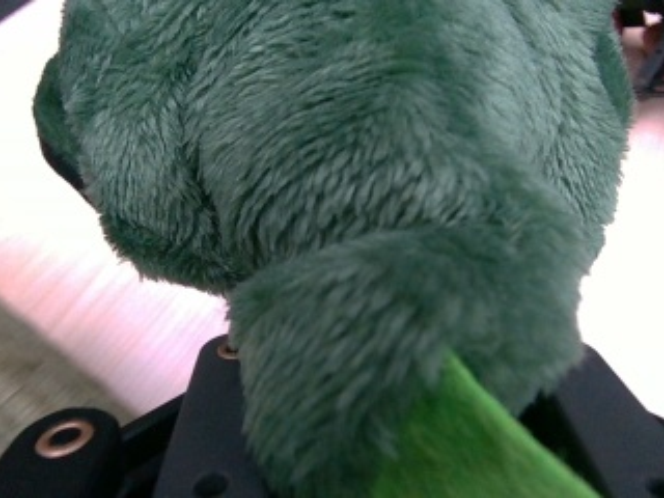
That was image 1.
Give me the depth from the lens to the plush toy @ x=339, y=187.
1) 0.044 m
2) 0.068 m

2

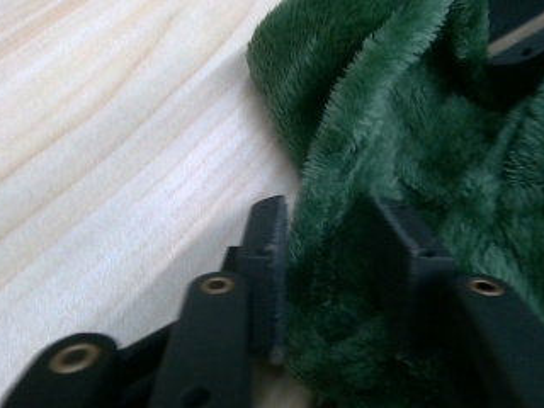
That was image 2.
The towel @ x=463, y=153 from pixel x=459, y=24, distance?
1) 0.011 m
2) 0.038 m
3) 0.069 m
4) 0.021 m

2

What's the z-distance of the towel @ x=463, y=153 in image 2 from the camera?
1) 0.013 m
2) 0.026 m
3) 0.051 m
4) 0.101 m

4

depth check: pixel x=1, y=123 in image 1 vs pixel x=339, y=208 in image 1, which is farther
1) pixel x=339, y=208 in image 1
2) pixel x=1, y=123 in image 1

2

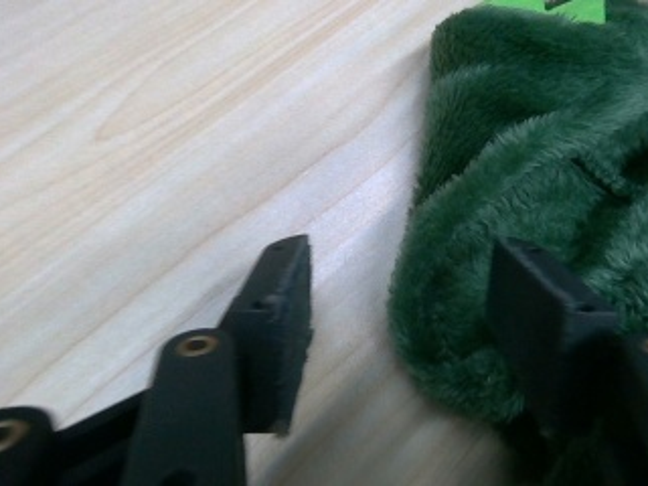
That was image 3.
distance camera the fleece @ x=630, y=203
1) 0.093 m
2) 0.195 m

1

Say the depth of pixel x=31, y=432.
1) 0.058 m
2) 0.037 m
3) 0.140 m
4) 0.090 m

1

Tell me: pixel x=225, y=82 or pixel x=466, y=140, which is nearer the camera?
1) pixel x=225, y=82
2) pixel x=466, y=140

2

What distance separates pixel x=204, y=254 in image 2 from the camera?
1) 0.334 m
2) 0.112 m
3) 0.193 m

2

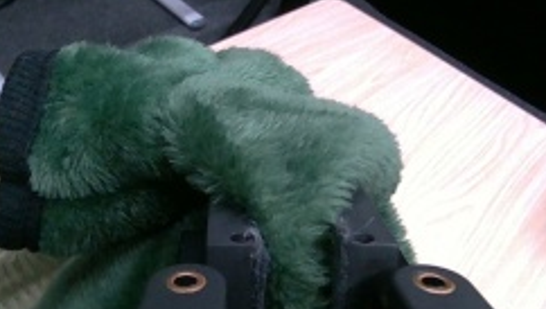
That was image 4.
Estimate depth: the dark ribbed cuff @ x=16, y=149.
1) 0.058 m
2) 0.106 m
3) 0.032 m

2

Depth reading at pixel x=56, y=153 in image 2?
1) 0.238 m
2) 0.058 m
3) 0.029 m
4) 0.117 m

4

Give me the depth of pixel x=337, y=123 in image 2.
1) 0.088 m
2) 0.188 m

1

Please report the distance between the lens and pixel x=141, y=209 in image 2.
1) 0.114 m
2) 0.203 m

1

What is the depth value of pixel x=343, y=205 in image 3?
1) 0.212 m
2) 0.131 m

2

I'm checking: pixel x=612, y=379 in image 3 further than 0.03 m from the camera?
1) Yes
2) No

1

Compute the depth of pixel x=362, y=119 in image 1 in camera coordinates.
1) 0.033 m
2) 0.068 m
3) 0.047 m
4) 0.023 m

2

